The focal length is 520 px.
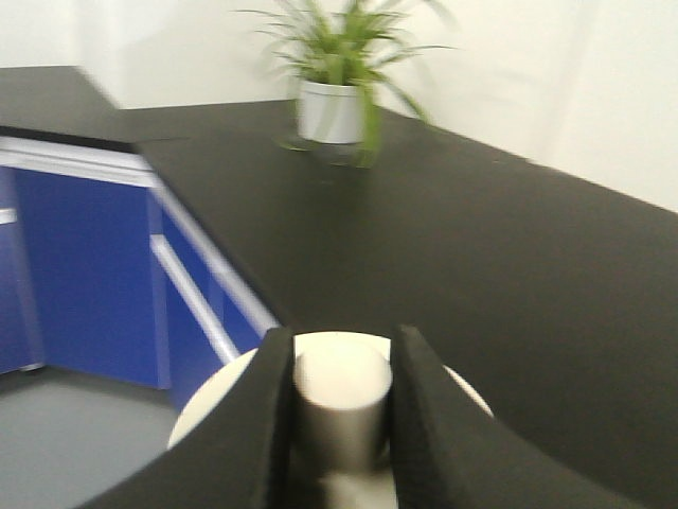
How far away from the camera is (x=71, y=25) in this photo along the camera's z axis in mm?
1770

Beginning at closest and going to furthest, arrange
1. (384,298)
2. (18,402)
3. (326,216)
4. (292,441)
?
(292,441) < (384,298) < (326,216) < (18,402)

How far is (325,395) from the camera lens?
10.4 centimetres

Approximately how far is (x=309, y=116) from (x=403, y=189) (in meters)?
0.326

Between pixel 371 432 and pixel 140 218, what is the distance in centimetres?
115.6

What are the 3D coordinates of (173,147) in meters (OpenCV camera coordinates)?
(-0.358, -0.196, 1.150)

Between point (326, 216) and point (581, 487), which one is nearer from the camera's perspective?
point (581, 487)

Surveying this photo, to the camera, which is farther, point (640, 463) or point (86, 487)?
point (86, 487)

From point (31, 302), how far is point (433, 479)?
1.541m

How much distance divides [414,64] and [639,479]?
47.54 inches

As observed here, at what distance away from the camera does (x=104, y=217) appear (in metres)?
1.201

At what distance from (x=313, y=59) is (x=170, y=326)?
2.296ft

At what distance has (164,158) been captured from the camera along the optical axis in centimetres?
108.5

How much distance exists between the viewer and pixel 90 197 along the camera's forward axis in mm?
1191

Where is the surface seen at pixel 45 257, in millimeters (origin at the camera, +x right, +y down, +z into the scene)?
(-722, 49, 1309)

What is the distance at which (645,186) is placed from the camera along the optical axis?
0.940 metres

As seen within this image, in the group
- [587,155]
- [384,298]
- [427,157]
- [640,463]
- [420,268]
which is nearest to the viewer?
[640,463]

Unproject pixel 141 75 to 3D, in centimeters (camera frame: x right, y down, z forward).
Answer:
(-48.8, -40.3, 131.6)

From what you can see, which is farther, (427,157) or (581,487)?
(427,157)

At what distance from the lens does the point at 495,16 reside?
1.176 m

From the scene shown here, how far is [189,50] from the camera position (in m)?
1.342

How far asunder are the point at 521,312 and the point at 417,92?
3.069ft

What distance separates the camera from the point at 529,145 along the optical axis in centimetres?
114.2
